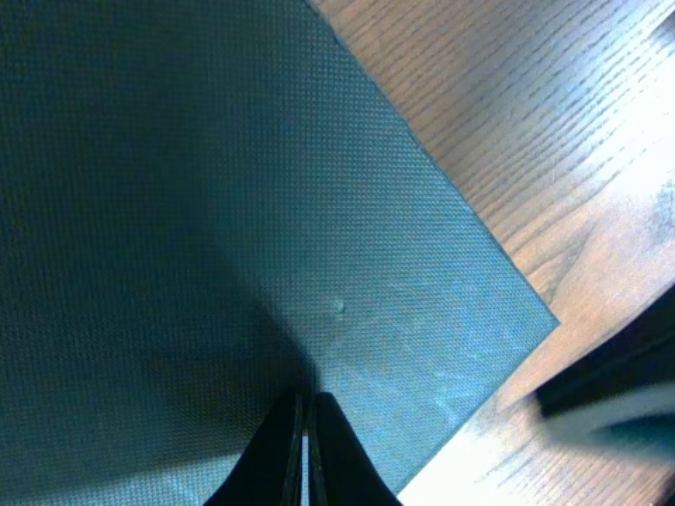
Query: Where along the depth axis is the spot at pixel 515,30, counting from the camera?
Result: 197 mm.
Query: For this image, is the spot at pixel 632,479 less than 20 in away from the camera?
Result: Yes.
